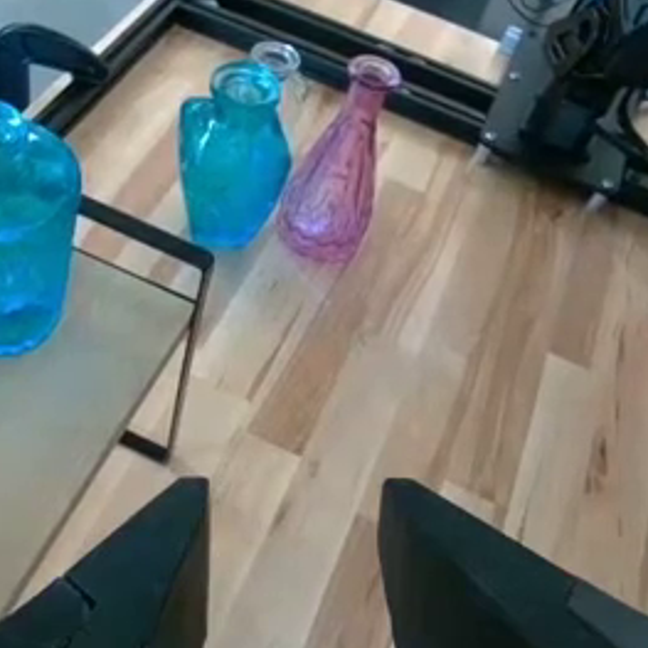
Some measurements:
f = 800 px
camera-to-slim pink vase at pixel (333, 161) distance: 556 millimeters
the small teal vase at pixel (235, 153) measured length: 127 millimeters
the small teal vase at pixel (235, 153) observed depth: 521 millimeters
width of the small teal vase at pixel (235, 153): 72 millimeters
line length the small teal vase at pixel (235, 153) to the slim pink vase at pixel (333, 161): 77 millimeters
